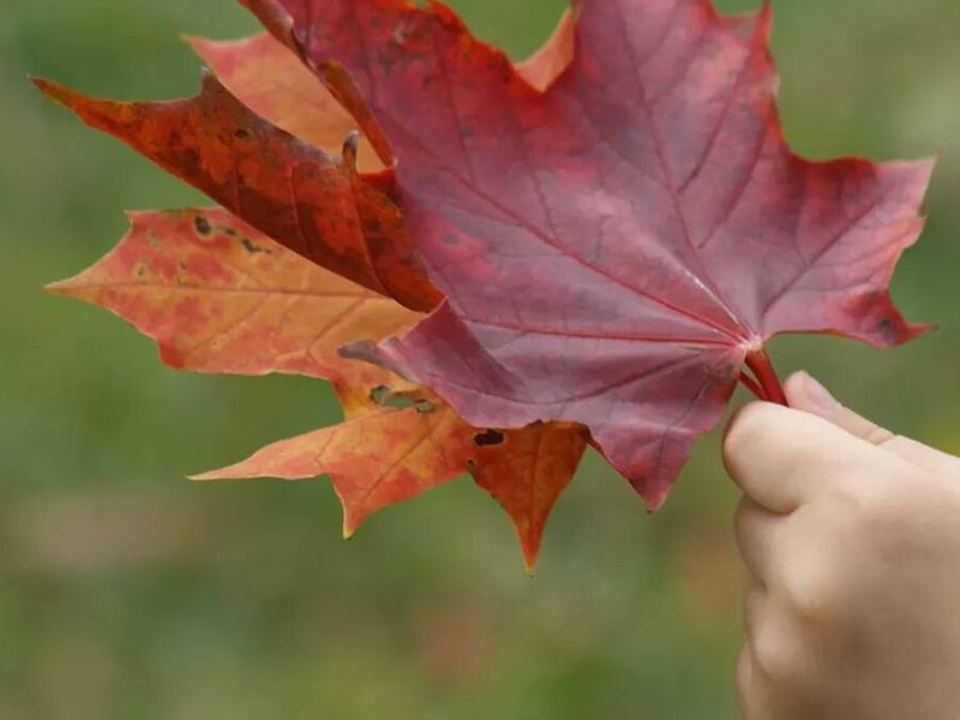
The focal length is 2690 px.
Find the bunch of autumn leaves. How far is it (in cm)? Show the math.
Location: (489, 226)
Edge pixels: (132, 213), (906, 244)
Span in pixels = sqrt((906 - 132)^2 + (244 - 213)^2) = 775 px
Physical span: about 12.0 cm
Distance from the camera = focal length * physical span / span in pixels = 2690 * 12.0 / 775 = 41.7 cm
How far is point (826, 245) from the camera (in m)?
0.427
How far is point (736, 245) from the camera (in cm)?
42.7
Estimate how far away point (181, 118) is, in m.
0.385
